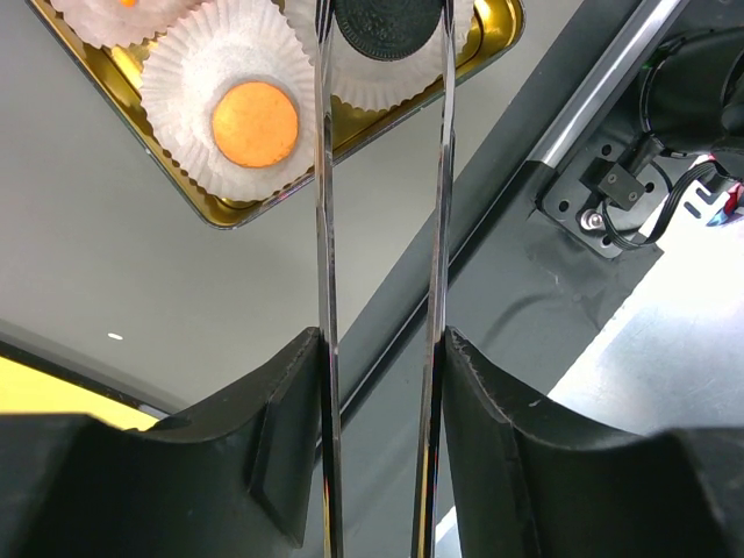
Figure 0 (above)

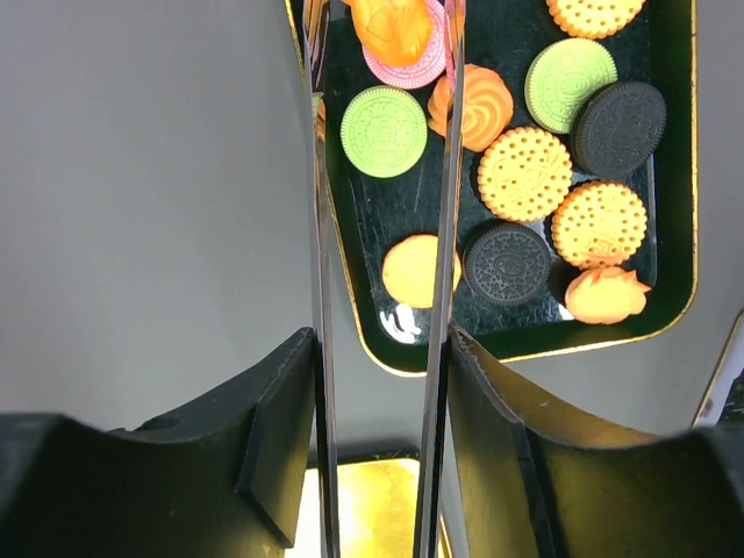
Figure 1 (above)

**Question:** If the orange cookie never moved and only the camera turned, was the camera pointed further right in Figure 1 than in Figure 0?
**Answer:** no

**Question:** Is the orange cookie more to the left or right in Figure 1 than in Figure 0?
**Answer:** right

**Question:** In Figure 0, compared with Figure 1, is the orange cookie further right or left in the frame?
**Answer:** left

